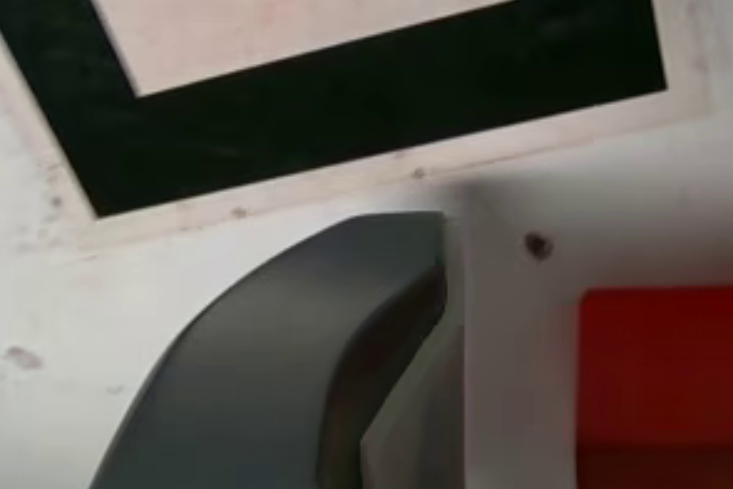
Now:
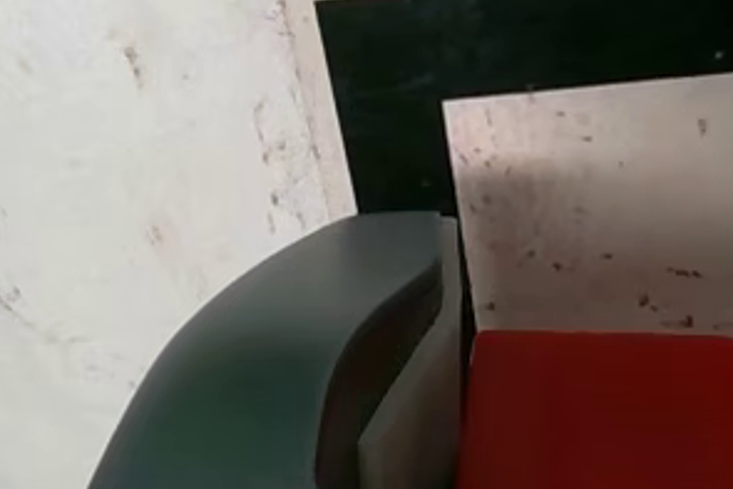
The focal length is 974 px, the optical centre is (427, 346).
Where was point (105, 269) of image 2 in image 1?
out of view
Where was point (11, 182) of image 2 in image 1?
out of view
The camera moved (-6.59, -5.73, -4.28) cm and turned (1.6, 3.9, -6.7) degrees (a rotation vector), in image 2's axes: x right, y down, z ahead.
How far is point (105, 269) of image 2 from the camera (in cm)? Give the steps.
Match in image 1: out of view, so can't triangulate
Depth by eye ≈ 18.5 cm
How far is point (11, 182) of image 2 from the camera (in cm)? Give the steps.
Match in image 1: out of view, so can't triangulate
Depth by eye ≈ 17.7 cm
